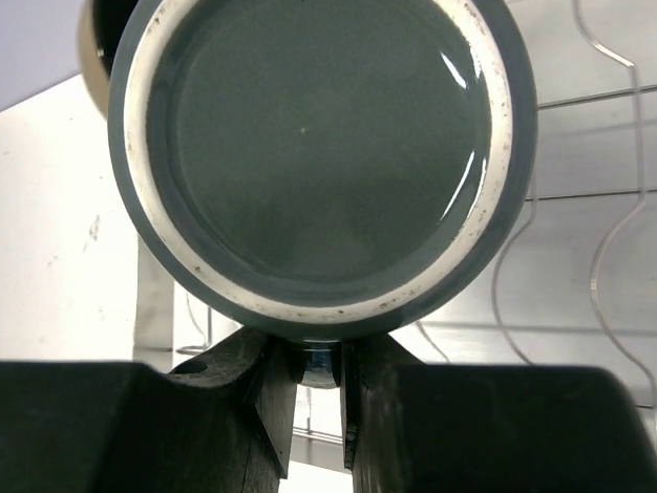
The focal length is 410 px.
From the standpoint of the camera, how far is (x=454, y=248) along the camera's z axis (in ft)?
0.25

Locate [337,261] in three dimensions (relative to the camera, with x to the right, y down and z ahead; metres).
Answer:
(0.002, 0.003, 0.082)

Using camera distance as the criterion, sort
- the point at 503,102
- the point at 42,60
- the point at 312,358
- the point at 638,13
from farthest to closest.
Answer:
the point at 42,60
the point at 638,13
the point at 312,358
the point at 503,102

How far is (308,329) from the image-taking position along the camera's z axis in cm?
8.4

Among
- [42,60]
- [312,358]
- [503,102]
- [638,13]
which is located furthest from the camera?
[42,60]

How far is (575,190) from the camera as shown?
17.3 centimetres

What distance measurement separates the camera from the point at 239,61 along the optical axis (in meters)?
0.08

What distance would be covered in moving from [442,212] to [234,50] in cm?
5.0

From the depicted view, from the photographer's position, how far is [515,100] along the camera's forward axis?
72mm

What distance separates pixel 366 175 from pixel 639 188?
143 millimetres

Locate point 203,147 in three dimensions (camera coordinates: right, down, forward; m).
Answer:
(-0.024, -0.019, 0.080)

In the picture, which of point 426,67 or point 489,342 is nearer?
point 426,67

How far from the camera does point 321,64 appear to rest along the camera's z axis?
0.08 metres

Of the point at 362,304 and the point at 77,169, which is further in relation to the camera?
the point at 77,169

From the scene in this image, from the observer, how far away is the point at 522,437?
0.03 metres

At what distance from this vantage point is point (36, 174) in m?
0.48

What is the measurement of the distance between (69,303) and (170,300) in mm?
218

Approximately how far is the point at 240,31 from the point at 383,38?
0.089ft

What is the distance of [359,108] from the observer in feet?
0.26

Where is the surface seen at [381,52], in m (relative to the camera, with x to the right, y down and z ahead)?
(0.010, -0.036, 0.076)

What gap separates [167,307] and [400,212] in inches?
9.22

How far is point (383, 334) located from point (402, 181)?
0.108 feet

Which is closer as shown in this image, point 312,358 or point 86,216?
point 312,358
